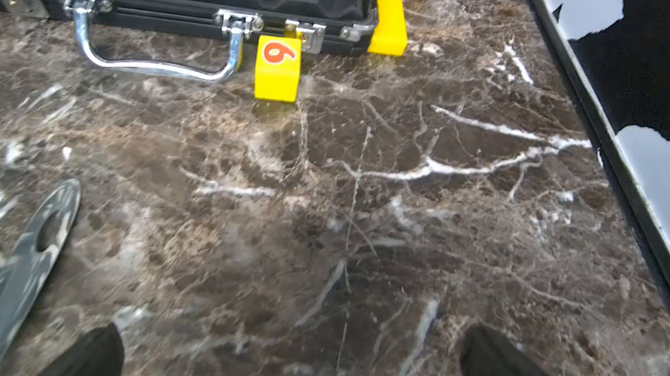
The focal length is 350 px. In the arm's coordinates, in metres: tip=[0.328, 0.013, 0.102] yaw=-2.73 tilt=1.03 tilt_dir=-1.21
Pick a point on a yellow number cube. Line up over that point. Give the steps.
Yellow number cube: pixel (277, 67)
Where the gripper would land: (275, 358)
Error right in the image ≈ -0.003 m
Error up in the image ≈ 0.142 m
Image right, in the arm's axes = (cos(yaw), sin(yaw)) = (cos(-2.73), sin(-2.73)) = (-0.916, -0.400)
Image up, in the arm's axes = (-sin(yaw), cos(yaw)) = (0.400, -0.916)
Move = error right × image right + error up × image up = -0.003 × (-0.916, -0.400) + 0.142 × (0.400, -0.916) = (0.060, -0.129) m
Goal = tip + move = (0.328, 0.013) + (0.060, -0.129) = (0.388, -0.116) m
Length of the move = √(0.060² + (-0.129)²) = 0.142 m
Lined up already (within 0.02 m)? 0.142 ≥ 0.02, so no
